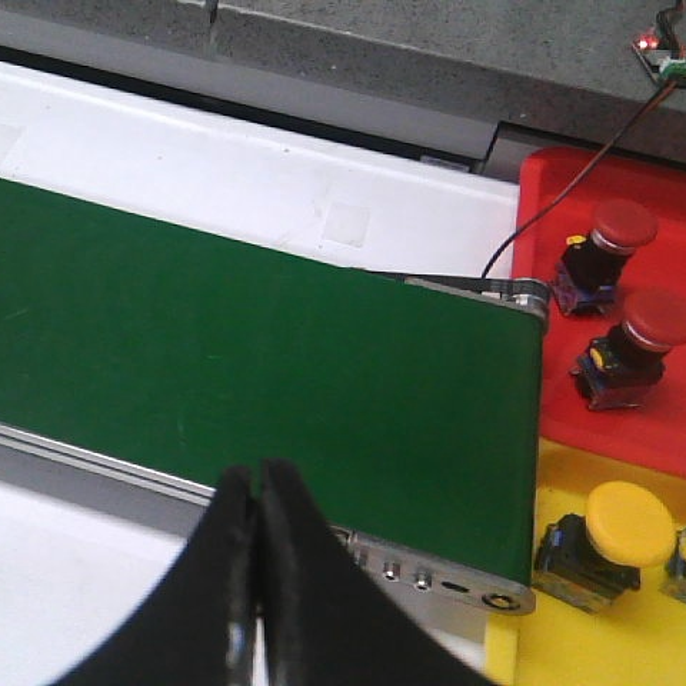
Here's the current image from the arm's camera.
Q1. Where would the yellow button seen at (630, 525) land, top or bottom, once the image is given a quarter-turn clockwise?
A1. Bottom.

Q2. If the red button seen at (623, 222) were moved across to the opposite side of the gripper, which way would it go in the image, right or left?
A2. Left.

